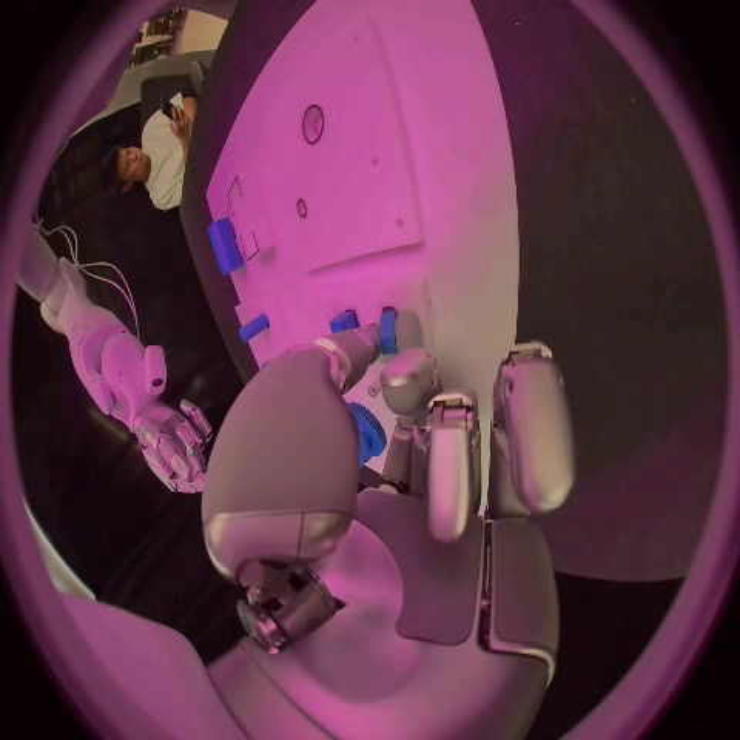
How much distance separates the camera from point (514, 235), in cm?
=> The depth is 7.9 centimeters.
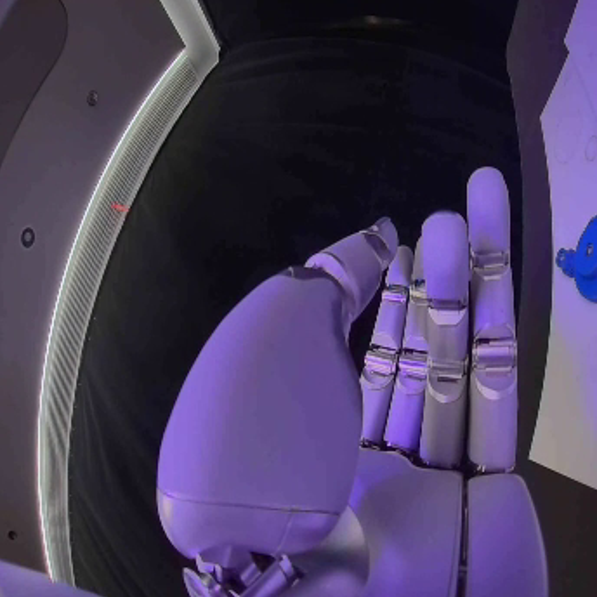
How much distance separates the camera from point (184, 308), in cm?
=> The depth is 87.2 centimeters.
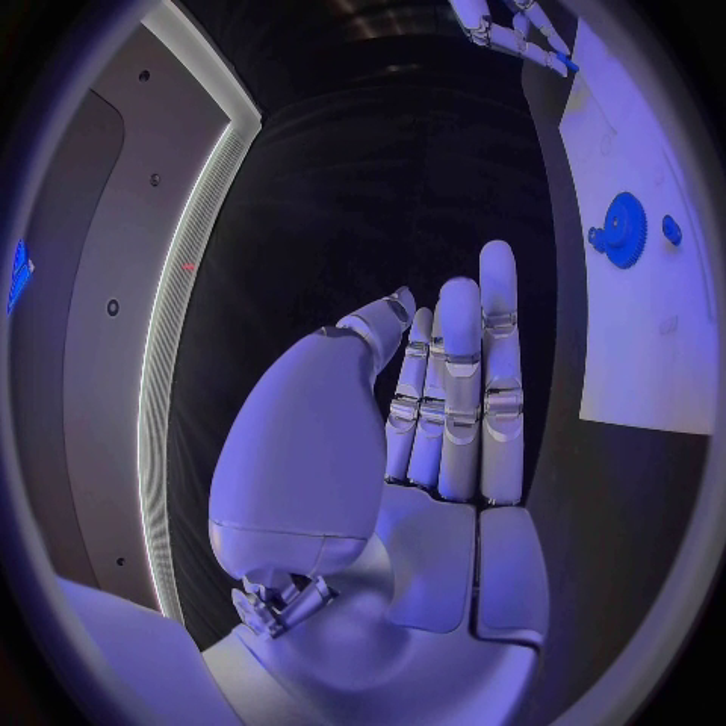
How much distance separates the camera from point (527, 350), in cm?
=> The depth is 48.3 centimeters.
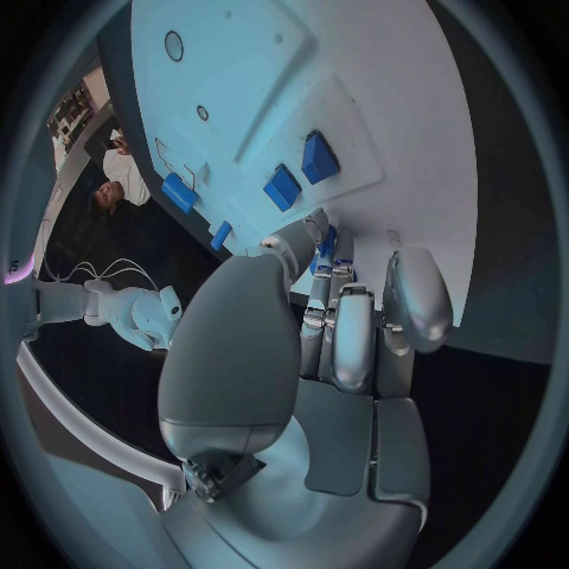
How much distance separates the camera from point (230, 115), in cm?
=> The depth is 8.7 centimeters.
